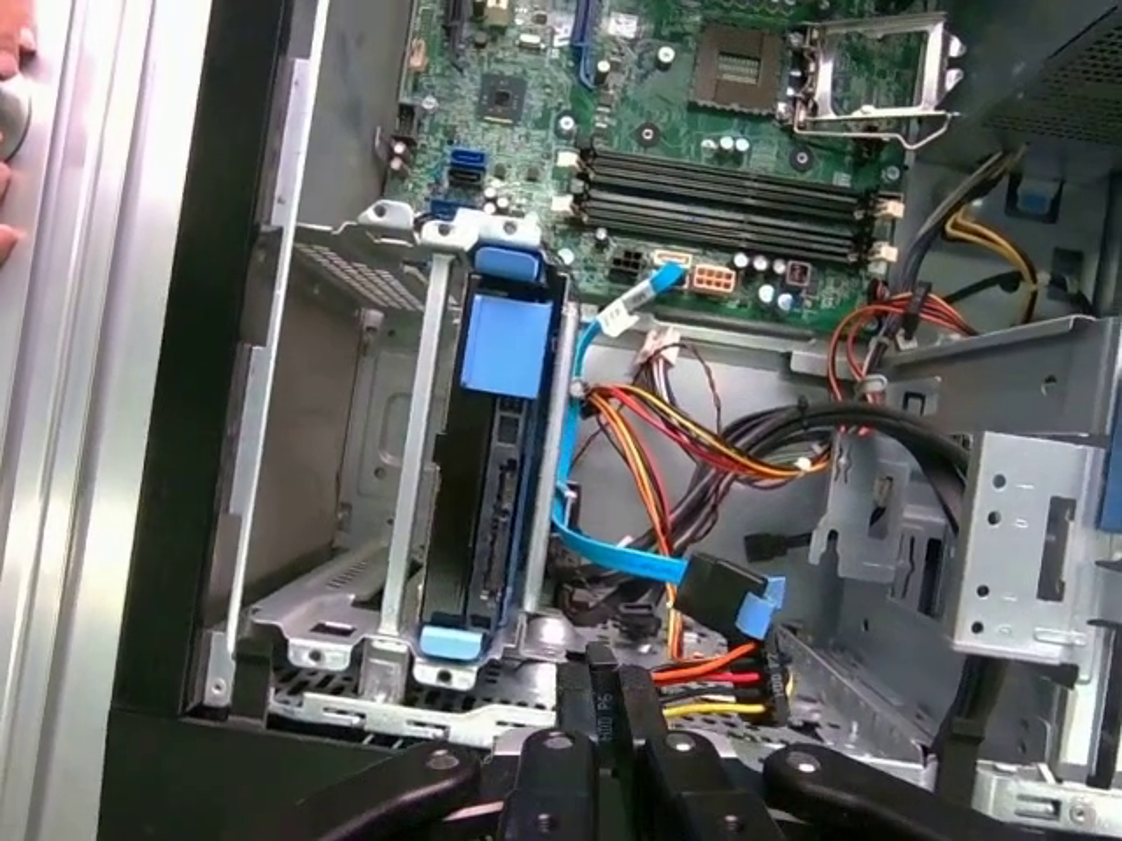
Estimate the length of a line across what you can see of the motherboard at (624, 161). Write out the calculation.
Actual size ~ 24.8 cm
Opposite edges: (388, 157), (904, 167)
Size in the image = sqrt((904 - 388)**2 + (167 - 157)**2) = 516 px
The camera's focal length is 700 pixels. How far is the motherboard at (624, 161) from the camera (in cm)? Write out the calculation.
Depth = focal length * actual size / size in the image = 700 * 24.8 / 516 = 33.6 cm
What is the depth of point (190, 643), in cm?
17.7
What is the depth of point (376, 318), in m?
0.347
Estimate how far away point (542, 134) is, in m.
0.334
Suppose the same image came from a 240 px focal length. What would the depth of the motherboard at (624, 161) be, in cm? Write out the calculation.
Depth = focal length * actual size / size in the image = 240 * 24.8 / 516 = 11.5 cm
